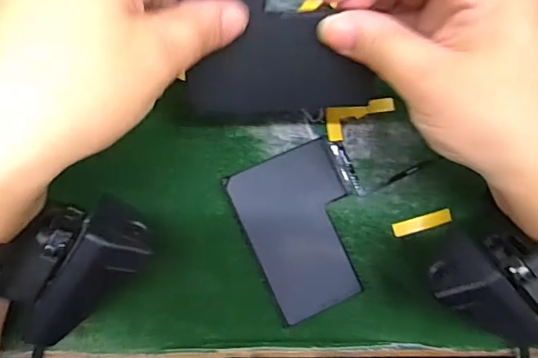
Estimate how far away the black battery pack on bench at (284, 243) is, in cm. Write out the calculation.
Opposite edges: (273, 156), (340, 303)
Physical size: about 8.7 cm
Size in pixels = sqrt((340 - 273)^2 + (303 - 156)^2) = 162 px
Focal length: about 480 px
Distance = focal length * physical size / size in pixels = 480 * 8.7 / 162 = 25.8 cm
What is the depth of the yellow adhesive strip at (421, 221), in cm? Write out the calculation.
Opposite edges: (392, 232), (451, 215)
Physical size: about 3.5 cm
Size in pixels = sqrt((451 - 392)^2 + (232 - 215)^2) = 61 px
Distance = focal length * physical size / size in pixels = 480 * 3.5 / 61 = 27.5 cm
